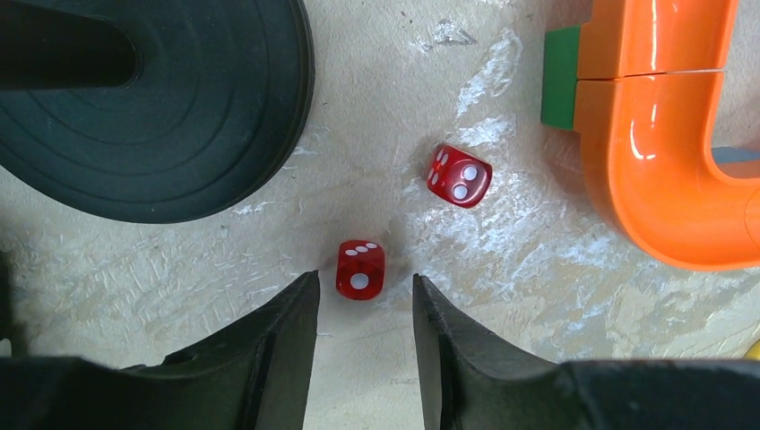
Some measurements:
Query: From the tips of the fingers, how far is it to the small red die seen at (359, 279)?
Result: 0.8 centimetres
